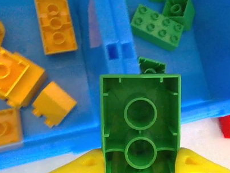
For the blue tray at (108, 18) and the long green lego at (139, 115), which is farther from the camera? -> the blue tray
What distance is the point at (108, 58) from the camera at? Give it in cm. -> 15.0 centimeters
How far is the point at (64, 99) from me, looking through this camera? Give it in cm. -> 21.6 centimeters
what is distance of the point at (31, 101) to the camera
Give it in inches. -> 9.3 inches
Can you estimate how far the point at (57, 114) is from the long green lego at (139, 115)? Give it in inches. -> 5.6 inches
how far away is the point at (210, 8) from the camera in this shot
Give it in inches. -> 10.1 inches
